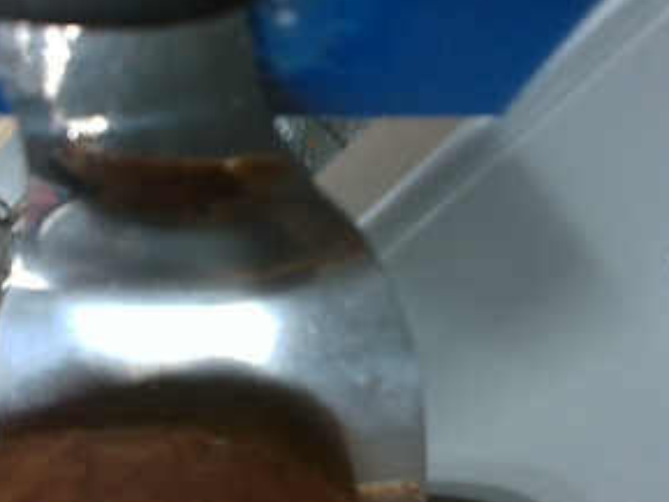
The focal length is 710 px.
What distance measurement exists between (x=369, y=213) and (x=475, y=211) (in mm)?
25

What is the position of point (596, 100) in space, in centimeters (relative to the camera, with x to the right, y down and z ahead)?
(5.7, -3.3, 15.4)

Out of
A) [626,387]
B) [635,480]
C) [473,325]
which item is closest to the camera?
[473,325]

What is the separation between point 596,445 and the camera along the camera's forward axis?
0.718 ft

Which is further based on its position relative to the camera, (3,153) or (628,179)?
(3,153)

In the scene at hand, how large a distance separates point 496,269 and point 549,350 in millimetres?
34

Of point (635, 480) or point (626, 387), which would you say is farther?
point (635, 480)

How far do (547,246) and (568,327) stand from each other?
2.9 centimetres

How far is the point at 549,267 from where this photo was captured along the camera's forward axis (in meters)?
0.178

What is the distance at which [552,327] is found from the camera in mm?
189

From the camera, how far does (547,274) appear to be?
17.9 cm

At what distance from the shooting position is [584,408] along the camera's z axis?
20.8cm

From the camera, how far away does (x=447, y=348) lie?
0.188 metres

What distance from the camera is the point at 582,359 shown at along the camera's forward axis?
197 millimetres

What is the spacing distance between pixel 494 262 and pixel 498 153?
3.0cm

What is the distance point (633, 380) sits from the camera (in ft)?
0.671

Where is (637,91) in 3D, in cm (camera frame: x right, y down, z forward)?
(6.6, -3.5, 15.4)

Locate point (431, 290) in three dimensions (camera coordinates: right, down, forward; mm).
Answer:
(24, 10, 177)

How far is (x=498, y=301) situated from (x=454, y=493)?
0.074 meters

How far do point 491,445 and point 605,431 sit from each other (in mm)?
35

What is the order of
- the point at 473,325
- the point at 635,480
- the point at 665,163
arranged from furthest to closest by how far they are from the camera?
1. the point at 635,480
2. the point at 473,325
3. the point at 665,163

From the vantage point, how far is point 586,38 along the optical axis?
0.481ft

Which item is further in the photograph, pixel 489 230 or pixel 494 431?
pixel 494 431
